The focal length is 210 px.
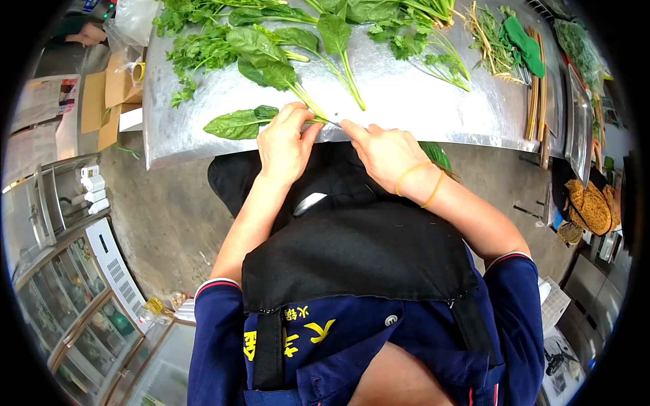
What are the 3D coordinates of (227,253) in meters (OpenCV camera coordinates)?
(-0.139, 0.074, 0.288)

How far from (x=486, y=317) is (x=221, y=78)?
1.633 feet

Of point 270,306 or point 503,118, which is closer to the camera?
point 270,306

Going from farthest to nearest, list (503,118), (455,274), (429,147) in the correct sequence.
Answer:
(429,147), (503,118), (455,274)

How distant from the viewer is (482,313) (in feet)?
0.395

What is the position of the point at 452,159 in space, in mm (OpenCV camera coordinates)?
(755, -252, 994)

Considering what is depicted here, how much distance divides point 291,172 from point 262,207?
0.209 ft

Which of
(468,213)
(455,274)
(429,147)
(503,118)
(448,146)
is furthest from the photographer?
(448,146)

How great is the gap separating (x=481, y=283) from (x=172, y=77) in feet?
1.958

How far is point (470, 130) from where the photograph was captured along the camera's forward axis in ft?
1.006

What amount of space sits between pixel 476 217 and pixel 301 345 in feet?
0.808

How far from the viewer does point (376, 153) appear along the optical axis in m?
0.242

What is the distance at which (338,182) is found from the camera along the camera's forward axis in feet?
1.246

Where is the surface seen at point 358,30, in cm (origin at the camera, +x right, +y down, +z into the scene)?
(6.9, -30.9, 26.9)

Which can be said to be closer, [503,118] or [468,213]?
[468,213]

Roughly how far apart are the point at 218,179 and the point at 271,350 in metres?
0.500

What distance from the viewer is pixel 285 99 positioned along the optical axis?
30.6cm

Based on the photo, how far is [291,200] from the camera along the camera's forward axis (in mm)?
372

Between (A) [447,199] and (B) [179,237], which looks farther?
(B) [179,237]

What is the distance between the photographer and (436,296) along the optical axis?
0.143 metres

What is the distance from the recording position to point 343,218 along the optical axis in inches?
9.03

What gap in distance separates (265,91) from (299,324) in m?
0.332

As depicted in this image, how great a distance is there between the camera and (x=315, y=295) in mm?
154
